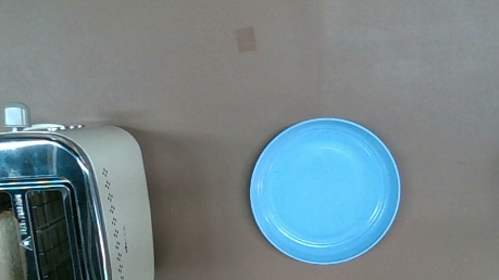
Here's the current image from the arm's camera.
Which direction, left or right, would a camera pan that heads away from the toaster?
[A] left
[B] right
B
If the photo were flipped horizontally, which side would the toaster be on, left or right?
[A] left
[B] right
B
